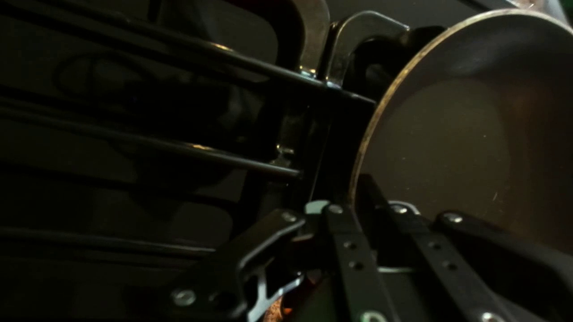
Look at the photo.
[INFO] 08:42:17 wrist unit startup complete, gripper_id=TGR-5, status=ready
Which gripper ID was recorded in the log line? The recorded gripper ID is TGR-5.
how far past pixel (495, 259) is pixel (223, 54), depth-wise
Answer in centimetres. about 5.7 cm
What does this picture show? A dark, round pan sits beside black metal bars, with a robotic gripper reaching in from the bottom edge.
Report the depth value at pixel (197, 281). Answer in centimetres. about 8.8 cm
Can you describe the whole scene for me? The view is dim, with black metal bars running across the left side over a dark, glossy surface. A round, dark pan with a lighter rim fills much of the right side. The black linkages of a gripper, dotted with silver screws, come in from the bottom.
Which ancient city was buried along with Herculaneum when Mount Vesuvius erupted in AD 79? Pompeii
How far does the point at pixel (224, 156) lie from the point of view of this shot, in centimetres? about 17.1 cm
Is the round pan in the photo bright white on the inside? No, it's dark inside.
